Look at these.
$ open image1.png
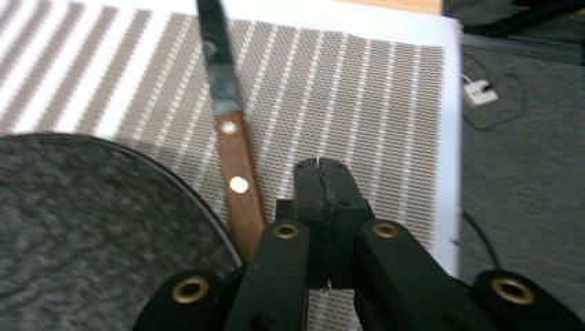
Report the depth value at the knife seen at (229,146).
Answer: Roughly 13.1 cm from the viewpoint.
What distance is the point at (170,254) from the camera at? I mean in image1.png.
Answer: Around 10.6 cm.
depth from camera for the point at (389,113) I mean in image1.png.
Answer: The camera is 14.3 cm from the point at (389,113).
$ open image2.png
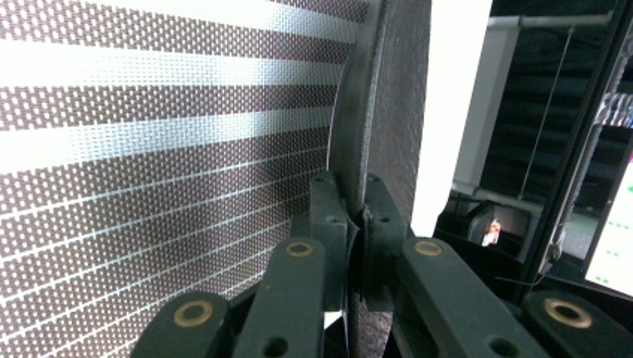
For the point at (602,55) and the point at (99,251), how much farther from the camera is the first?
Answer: 67.0 cm behind.
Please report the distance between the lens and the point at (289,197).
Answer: It's 17.5 cm away.
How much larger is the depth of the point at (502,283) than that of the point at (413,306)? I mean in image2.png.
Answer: It's 97.0 cm farther away.
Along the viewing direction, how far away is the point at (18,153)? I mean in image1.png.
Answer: 12.3 cm.
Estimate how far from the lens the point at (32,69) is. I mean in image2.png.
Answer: 8.5 cm, roughly.
